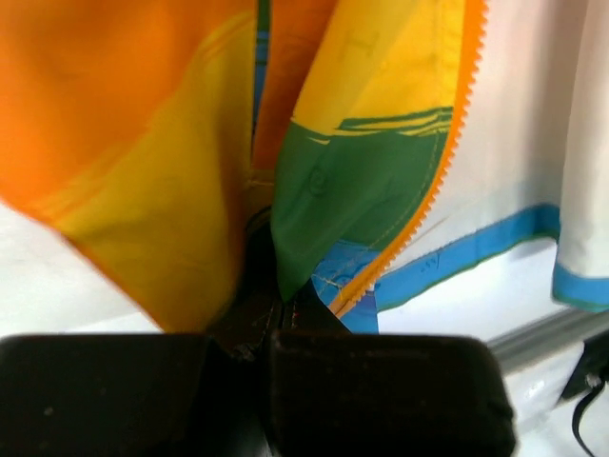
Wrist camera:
- the orange zipper teeth at <447, 162> distance to camera: 14.6 centimeters.
- the point at <186, 123> range from camera: 9.8 centimeters.
- measured depth of the point at <592, 192>: 15.0 centimeters.
- larger camera distance the point at <359, 163> or the point at <520, 218>: The point at <520, 218>.
- the point at <561, 286> depth: 18.5 centimeters.
- depth to the point at <495, 41>: 13.1 centimeters.
